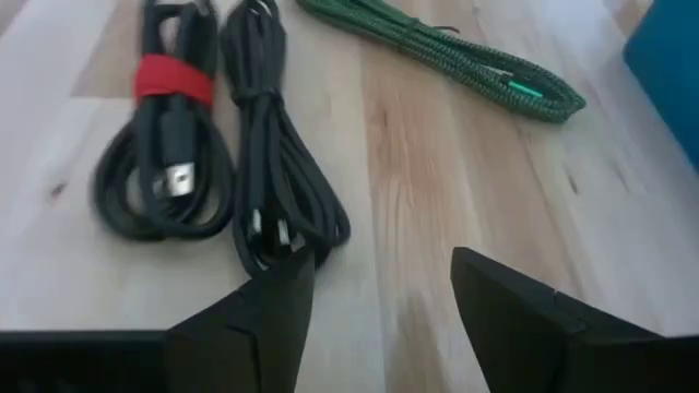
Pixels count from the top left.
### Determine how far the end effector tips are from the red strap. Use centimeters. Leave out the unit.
10.7

